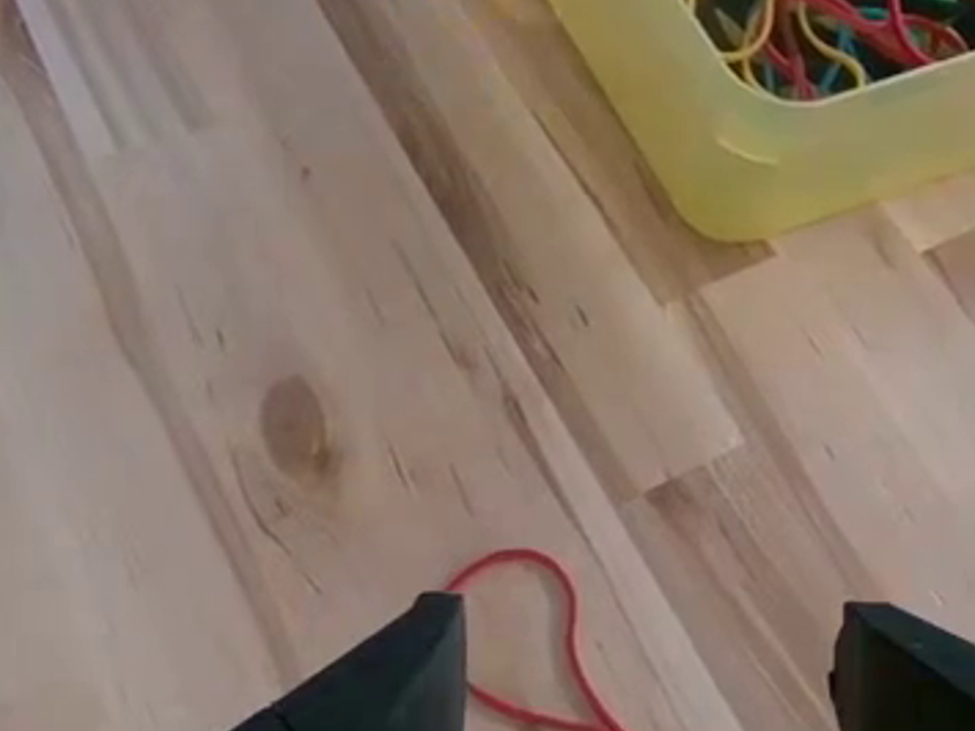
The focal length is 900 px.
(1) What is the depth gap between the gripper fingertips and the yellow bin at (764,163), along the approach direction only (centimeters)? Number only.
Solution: 14.9
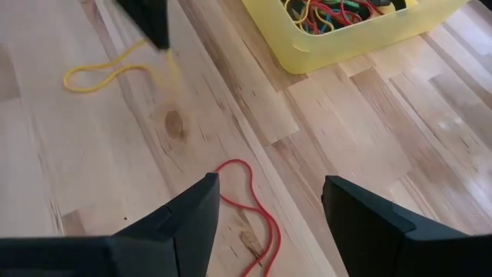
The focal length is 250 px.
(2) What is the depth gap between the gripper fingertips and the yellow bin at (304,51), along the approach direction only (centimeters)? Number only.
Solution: 14.9
